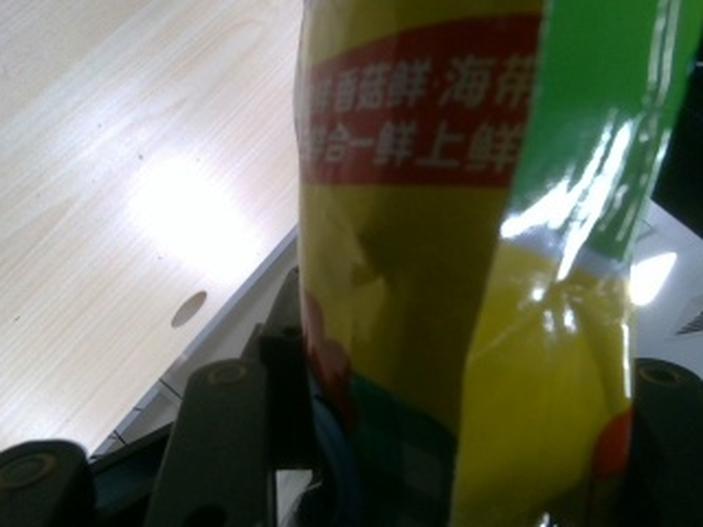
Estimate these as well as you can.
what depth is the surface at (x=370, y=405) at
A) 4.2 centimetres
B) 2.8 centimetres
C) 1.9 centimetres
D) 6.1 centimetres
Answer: D)
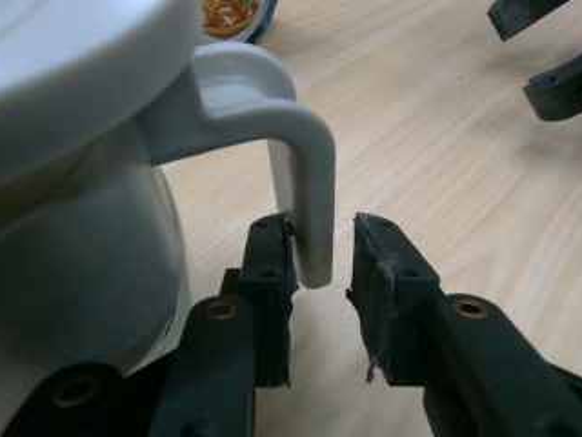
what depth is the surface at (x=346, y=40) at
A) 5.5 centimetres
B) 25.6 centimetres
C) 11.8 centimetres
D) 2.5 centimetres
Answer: B)
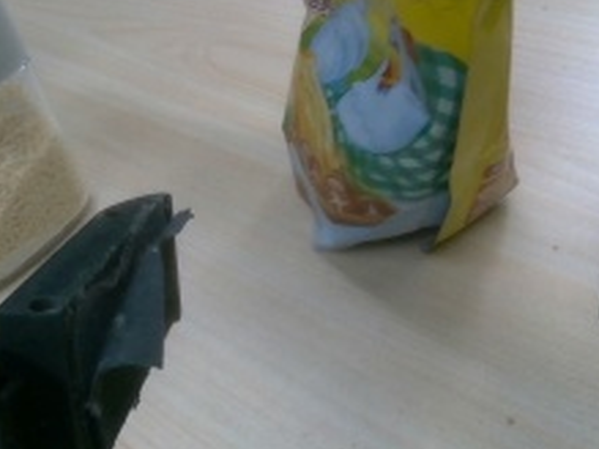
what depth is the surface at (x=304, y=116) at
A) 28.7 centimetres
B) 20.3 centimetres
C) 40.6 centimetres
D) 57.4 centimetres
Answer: B)
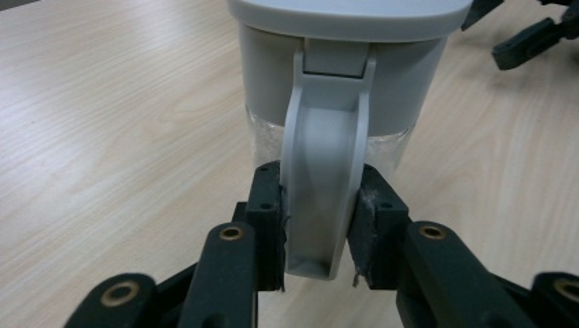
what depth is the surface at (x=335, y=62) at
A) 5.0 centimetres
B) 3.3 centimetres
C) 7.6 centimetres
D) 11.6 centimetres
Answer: C)
